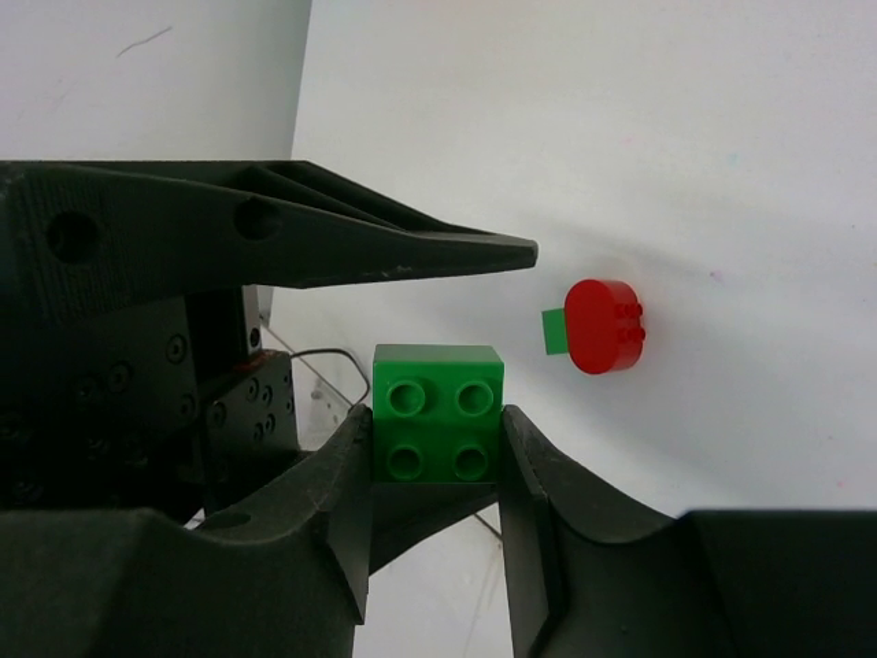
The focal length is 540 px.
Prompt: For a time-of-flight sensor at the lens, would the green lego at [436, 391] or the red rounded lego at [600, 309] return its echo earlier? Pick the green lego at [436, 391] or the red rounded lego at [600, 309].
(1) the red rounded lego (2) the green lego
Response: (2)

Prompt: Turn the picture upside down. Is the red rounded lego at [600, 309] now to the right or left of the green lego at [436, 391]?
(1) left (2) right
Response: (1)

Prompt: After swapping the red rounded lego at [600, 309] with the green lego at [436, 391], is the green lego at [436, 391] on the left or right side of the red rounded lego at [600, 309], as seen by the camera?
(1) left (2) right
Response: (2)

